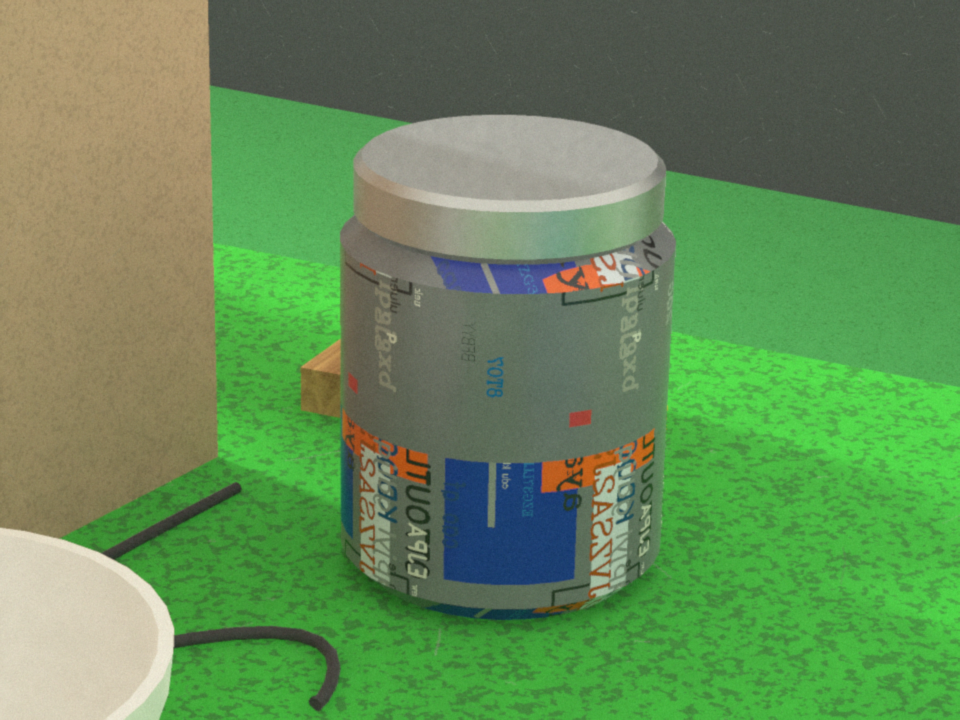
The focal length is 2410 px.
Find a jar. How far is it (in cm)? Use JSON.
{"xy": [504, 363], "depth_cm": 54.0}
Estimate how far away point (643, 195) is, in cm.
54.6
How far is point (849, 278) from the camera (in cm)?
347.9
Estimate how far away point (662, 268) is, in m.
0.555
